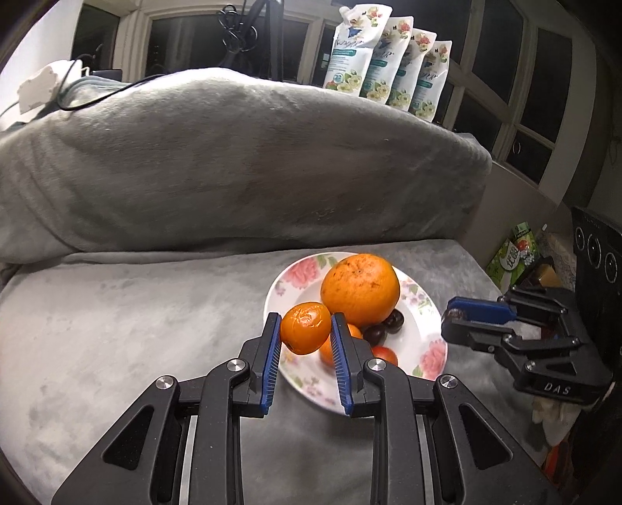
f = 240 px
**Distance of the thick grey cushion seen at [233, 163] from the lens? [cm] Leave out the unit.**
20.6

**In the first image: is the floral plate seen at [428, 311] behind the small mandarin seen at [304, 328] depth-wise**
yes

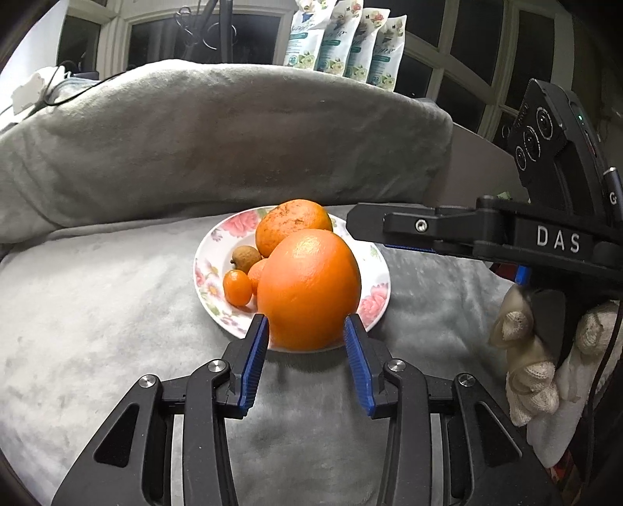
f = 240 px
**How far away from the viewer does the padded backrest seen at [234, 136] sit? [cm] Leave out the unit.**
24.1

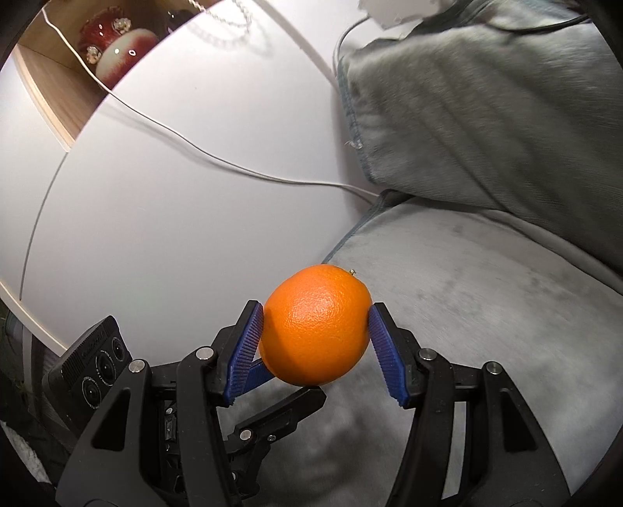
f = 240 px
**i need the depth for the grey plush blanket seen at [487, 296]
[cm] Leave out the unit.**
17.1

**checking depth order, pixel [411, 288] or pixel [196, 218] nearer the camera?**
pixel [411, 288]

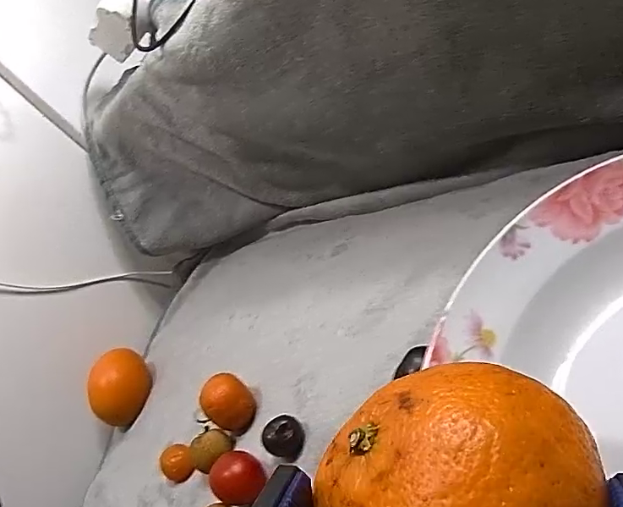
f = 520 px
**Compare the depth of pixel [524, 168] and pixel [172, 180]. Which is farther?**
pixel [172, 180]

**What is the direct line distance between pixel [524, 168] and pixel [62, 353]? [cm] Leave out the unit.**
47.2

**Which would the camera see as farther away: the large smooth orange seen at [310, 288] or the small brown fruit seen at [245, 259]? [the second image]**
small brown fruit

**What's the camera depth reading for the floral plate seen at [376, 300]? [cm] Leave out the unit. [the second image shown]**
19.7

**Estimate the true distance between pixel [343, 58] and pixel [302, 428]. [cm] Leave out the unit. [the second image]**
55.6

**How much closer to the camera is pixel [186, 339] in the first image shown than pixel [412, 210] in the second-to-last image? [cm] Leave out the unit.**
11.0

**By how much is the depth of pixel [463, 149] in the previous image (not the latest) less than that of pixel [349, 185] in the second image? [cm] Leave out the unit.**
16.9

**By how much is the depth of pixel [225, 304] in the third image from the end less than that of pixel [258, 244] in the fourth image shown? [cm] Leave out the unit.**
30.8

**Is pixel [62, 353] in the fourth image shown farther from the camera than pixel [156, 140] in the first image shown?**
yes

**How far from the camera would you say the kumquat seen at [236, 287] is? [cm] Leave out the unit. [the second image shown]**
17.3

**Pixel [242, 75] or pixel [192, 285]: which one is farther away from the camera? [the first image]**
pixel [192, 285]

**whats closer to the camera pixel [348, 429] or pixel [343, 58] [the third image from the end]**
pixel [348, 429]

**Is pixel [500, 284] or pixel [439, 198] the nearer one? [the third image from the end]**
pixel [500, 284]

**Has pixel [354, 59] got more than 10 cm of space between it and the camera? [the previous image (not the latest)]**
yes

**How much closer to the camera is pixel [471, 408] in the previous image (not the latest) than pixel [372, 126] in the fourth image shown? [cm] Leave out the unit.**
25.0

